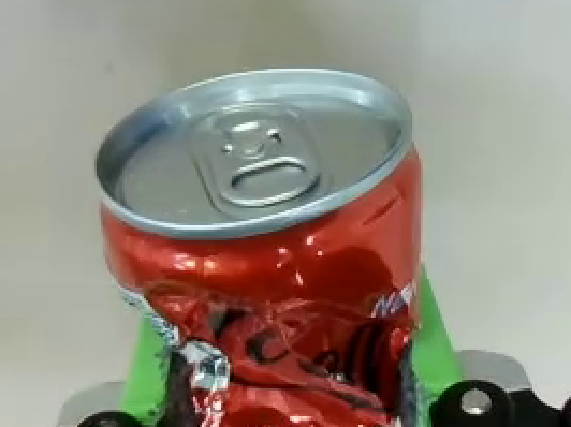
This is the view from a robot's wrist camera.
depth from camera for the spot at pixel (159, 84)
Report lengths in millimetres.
170

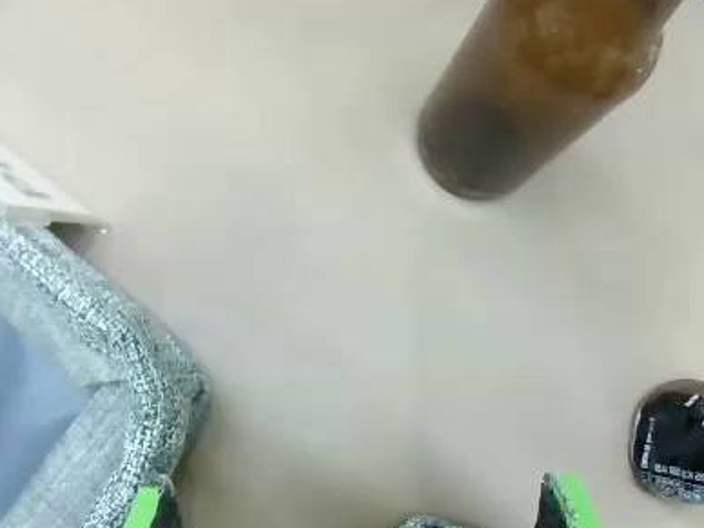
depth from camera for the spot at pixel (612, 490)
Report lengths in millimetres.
262

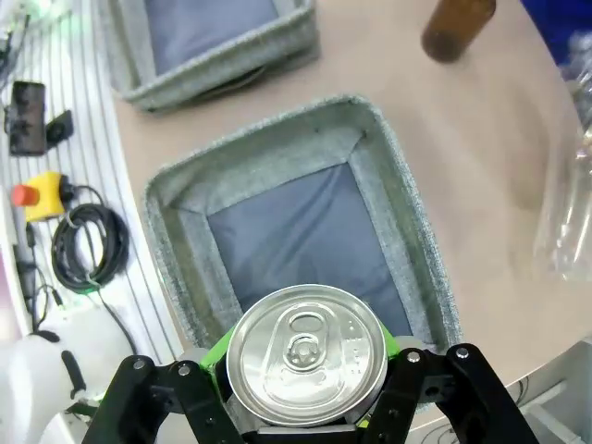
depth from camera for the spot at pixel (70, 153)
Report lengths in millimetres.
512

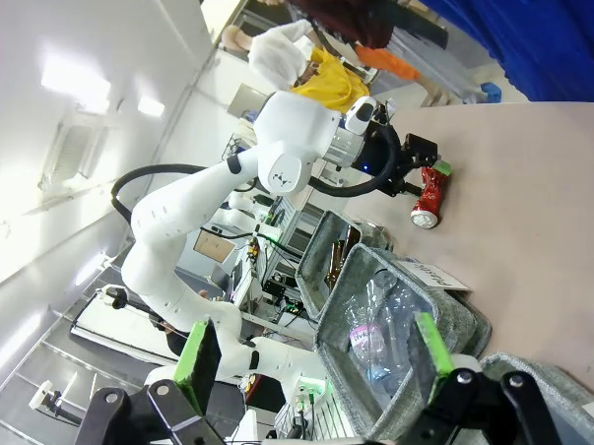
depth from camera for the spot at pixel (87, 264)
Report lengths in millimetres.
4199

